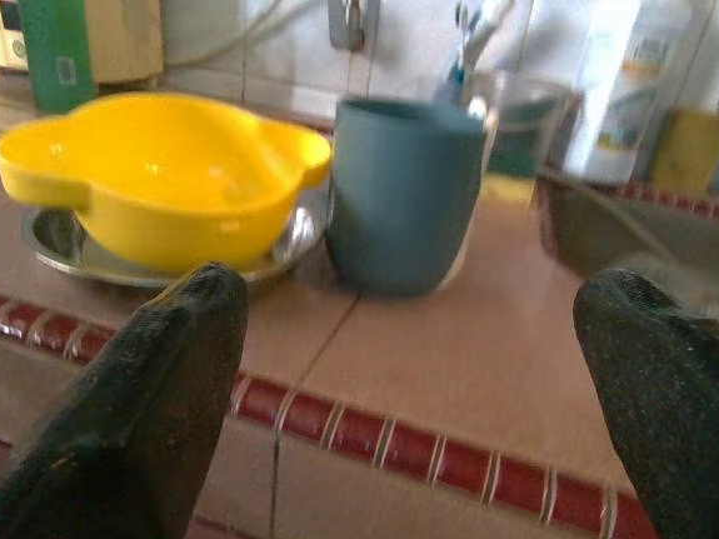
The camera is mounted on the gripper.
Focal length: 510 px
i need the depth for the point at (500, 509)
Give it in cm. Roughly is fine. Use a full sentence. From where the picture was taken, the point at (500, 509) is about 17 centimeters away.
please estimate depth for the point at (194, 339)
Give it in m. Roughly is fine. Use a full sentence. The depth of the point at (194, 339) is 0.07 meters.
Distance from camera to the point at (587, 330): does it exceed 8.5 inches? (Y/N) N
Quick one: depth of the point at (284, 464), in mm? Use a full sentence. From the viewpoint of this photo, the point at (284, 464) is 198 millimeters away.
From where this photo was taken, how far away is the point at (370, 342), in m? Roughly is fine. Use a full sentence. The estimated depth of the point at (370, 342) from the camera is 0.24 meters.
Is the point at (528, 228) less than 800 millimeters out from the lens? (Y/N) Y
